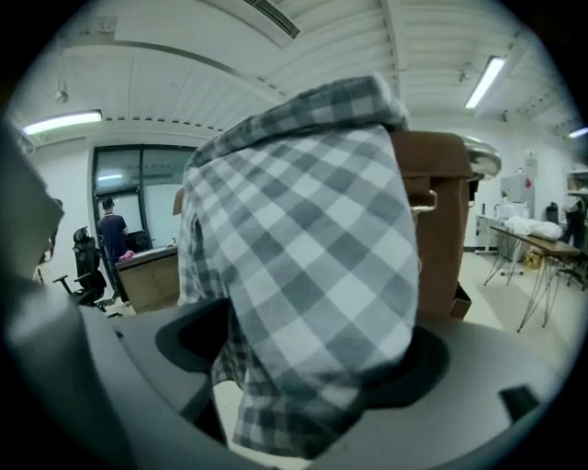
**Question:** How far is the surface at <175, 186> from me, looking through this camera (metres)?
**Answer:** 2.30m

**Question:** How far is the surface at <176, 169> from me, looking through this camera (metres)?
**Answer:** 2.27m

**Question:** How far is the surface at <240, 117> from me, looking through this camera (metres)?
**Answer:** 2.20m

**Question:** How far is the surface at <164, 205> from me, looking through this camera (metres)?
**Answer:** 2.15m

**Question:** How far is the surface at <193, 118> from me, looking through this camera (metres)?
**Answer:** 1.83m

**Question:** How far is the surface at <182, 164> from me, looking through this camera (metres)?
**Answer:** 2.35m

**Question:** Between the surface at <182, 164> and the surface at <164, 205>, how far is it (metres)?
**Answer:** 0.96m

